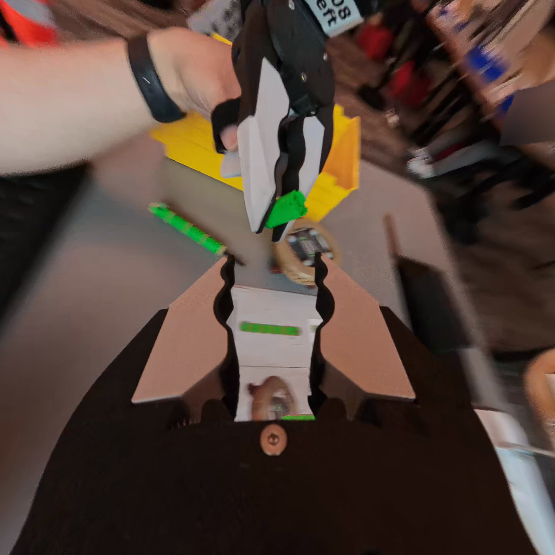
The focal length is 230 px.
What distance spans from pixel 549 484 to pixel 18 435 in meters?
0.71

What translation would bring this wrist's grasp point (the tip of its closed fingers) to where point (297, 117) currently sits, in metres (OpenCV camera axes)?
(0.016, -0.107, 0.022)

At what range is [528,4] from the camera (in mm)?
4348

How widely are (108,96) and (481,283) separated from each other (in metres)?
2.44

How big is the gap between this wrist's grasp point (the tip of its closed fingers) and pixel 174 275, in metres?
0.19

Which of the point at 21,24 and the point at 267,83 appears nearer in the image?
the point at 267,83

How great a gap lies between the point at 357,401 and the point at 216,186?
1.248 feet

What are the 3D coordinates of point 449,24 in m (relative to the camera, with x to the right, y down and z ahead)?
(1.740, -2.555, 2.350)

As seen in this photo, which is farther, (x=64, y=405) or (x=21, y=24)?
(x=21, y=24)

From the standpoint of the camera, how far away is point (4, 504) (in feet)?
0.56

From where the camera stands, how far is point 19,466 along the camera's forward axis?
0.599 ft

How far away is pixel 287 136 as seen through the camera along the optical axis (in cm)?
17.4

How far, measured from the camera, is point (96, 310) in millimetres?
245

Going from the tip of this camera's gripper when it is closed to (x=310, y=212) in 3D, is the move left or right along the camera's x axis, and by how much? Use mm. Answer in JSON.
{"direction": "right", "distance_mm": 57}

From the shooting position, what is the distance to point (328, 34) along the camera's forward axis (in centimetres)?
17.5

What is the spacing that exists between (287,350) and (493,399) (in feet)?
1.22

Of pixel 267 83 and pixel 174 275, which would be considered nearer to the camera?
pixel 267 83

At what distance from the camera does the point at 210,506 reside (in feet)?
0.14

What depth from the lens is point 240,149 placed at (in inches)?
5.65

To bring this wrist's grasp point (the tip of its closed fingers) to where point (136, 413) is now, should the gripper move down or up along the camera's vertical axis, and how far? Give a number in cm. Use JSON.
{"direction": "down", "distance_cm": 4.7}

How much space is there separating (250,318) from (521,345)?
230.4 centimetres

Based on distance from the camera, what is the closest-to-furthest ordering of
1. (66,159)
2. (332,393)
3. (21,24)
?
(332,393)
(66,159)
(21,24)

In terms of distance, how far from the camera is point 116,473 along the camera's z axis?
0.04m

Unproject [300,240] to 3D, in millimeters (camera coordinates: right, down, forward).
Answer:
(31, -50, 317)

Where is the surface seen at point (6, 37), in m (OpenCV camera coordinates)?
(-0.564, -0.500, 0.485)

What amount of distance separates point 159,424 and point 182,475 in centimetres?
1.6

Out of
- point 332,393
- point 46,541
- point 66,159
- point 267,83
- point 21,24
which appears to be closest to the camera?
point 46,541
